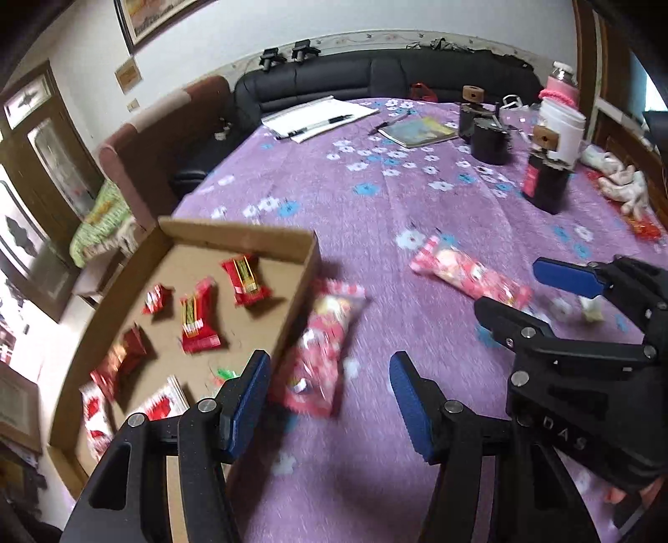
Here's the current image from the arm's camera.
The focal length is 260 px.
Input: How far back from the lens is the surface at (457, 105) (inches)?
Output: approximately 15.7 in
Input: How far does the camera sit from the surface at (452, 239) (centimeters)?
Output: approximately 20.7 cm
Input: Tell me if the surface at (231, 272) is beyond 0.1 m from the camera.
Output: yes
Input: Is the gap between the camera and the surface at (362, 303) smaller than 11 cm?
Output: no
